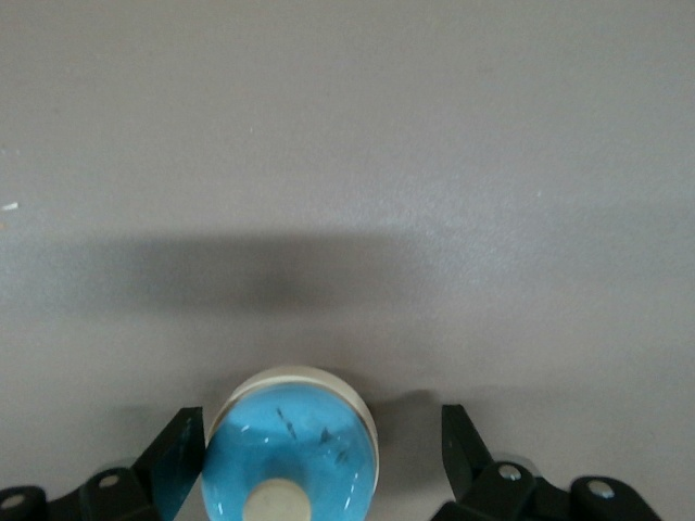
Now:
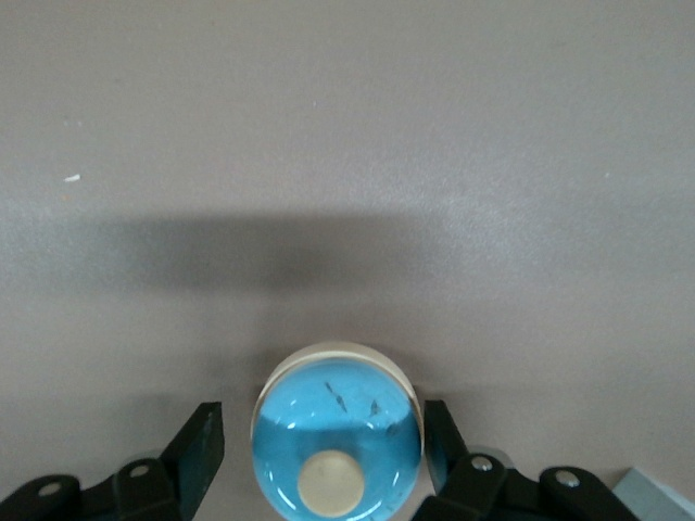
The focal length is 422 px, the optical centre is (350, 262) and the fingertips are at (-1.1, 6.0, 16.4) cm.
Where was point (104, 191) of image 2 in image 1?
[44, 218]
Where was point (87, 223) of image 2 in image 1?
[25, 251]
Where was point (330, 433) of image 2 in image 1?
[278, 461]
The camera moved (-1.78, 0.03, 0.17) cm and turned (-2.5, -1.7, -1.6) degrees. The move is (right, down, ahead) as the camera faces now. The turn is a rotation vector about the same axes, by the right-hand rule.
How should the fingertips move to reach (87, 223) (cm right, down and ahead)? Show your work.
In image 1: (25, 251)
Lens distortion: small
Corrected for the turn = (25, 251) rotated by (2.5, 1.7, 1.6) degrees = (44, 224)
Disparity in x = 44 − 87 = -43 px
Pixels from centre = 44 − 350 = -306 px
Depth = (focal length × move right − pixels from centre × move ahead) / disparity = (422 × (-1.78) − (-306) × 0.17) / (-43) = (-751.16 − (-52.02)) / (-43) = -699.14 / (-43) = 16.3 cm
Right of the camera = (x − centre x) × depth / focal length = (87 − 350) × 16.3 / 422 = -10.2 cm
Down from the camera = (y − centre y) × depth / focal length = (223 − 262) × 16.3 / 422 = -1.5 cm
Offset = (right, down, depth) − fingertips = (-10.2, -1.5, 16.3) − (-1.1, 6.0, 16.4) = (-9.1, -7.5, -0.1) cm
If I closed now, would that point be between the fingertips? no
